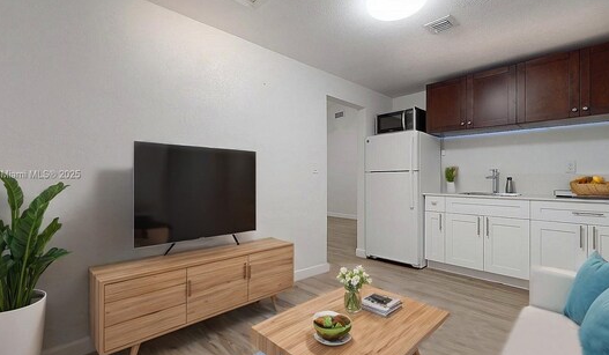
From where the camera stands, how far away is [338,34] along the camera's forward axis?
2.76m

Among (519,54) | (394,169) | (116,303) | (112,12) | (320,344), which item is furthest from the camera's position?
(394,169)

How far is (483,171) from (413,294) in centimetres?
203

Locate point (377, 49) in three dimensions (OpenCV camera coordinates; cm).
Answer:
(76, -134, 307)

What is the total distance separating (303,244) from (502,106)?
2.80 metres

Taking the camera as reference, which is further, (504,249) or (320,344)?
(504,249)

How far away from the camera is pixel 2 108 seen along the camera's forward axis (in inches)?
69.6

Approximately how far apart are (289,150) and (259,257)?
4.24ft

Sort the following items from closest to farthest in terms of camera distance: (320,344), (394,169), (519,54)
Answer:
1. (320,344)
2. (519,54)
3. (394,169)

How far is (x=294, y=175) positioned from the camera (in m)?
3.37

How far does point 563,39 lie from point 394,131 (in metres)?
1.95

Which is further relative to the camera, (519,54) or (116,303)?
(519,54)

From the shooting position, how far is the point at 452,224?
364 centimetres

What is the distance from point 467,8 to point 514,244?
2.44m

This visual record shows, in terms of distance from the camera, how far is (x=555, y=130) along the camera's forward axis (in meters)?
3.41

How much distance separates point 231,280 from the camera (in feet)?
7.60

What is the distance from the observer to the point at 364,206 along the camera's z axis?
175 inches

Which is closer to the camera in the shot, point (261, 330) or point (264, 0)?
point (261, 330)

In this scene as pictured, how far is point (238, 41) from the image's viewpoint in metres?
2.87

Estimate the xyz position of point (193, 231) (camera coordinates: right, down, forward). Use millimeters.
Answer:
(-876, 429, 2343)

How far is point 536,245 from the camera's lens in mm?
3034

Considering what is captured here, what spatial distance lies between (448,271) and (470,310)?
1.13 m

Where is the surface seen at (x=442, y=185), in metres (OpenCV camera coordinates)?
(2.05, 0.12, 4.37)
